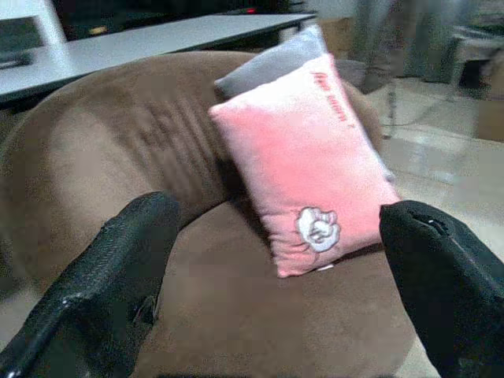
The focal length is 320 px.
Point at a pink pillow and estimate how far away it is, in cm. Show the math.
Location: (307, 166)
Endpoints: (273, 83), (346, 253)
Size in pixels = sqrt((346 - 273)^2 + (253 - 83)^2) = 185 px
Actual size ≈ 35.9 cm
Distance from the camera = focal length * actual size / size in pixels = 320 * 35.9 / 185 = 62.1 cm
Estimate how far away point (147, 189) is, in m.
0.68
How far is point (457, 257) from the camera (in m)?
0.07
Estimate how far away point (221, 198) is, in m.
0.85
